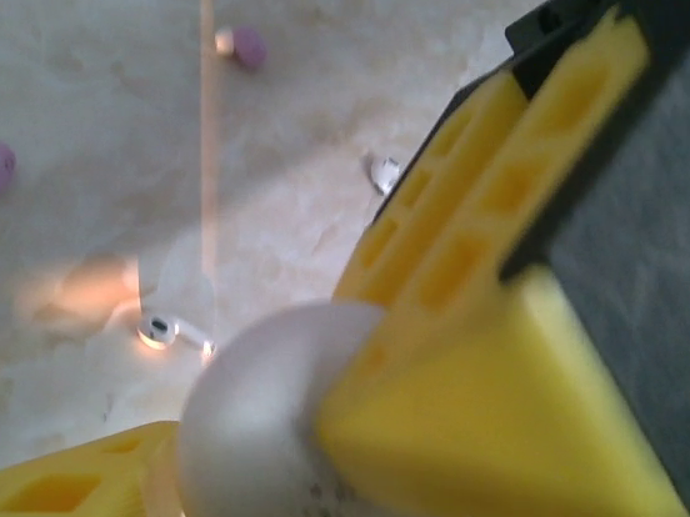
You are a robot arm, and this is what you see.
Straight-line distance, the spot at pixel 20,234 to the loose earbuds seen at 165,331: 6.7 cm.
Of the loose earbuds seen at 165,331 and the spot at pixel 323,425, the more distant from the viewpoint is the loose earbuds seen at 165,331.
In the real scene, the spot at pixel 398,90 and the spot at pixel 49,413 are separated by 26.3 cm, point to point.
Looking through the camera, the spot at pixel 255,417 is about 6.5 cm away.
The spot at pixel 20,234 sits 18.6 cm from the camera.
